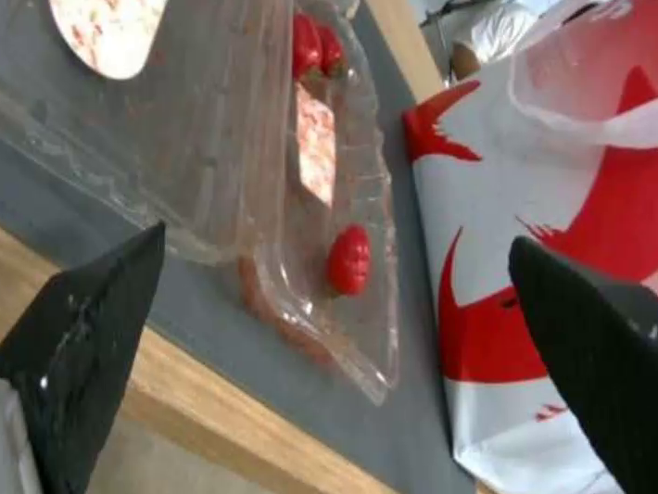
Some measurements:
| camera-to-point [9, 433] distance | 6.4 centimetres |
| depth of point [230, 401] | 16.8 centimetres |
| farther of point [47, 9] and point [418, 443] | point [418, 443] |
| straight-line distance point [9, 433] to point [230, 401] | 10.7 centimetres |
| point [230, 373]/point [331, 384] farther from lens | point [331, 384] |
